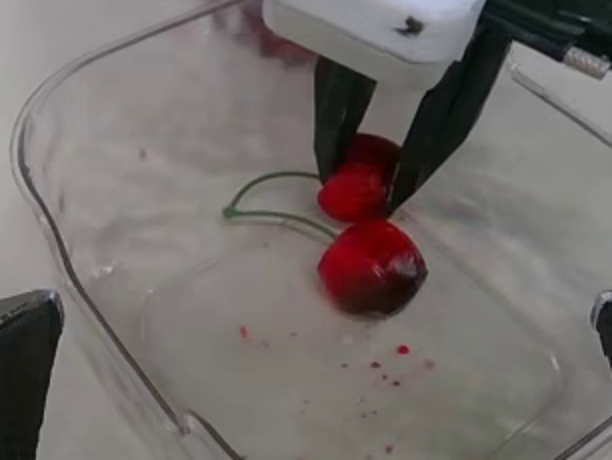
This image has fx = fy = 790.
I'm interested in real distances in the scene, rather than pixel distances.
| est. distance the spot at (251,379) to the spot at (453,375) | 0.062 m. |
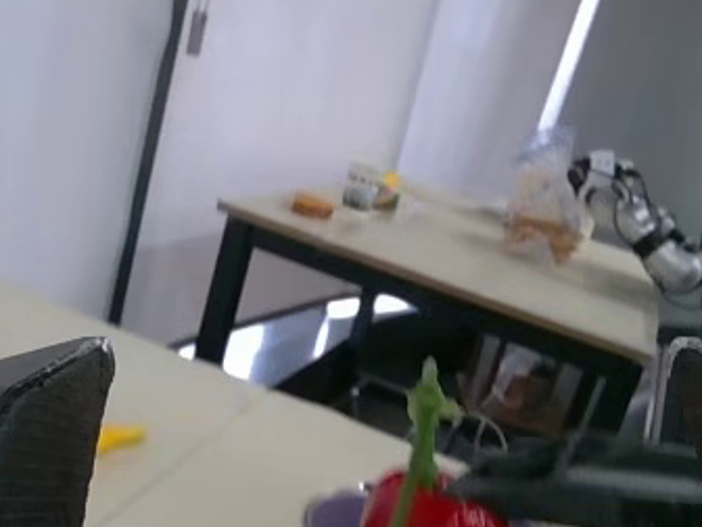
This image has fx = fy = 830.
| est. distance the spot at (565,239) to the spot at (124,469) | 1.276 m. |
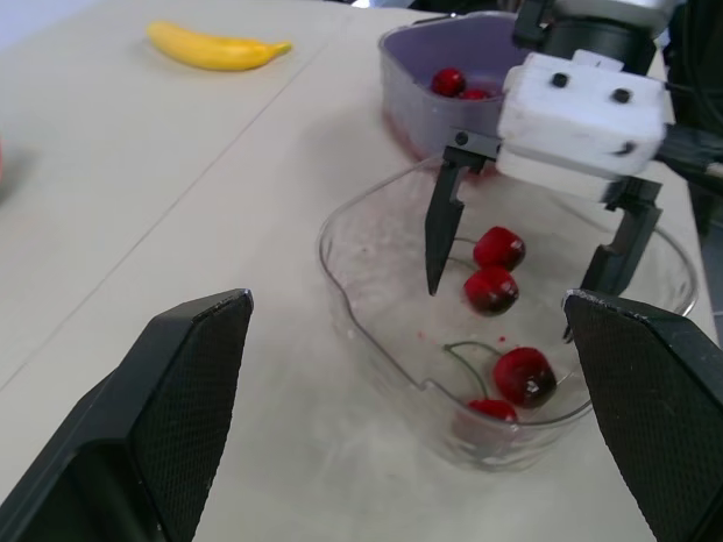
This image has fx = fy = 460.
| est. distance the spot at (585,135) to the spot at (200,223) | 0.284 m. |
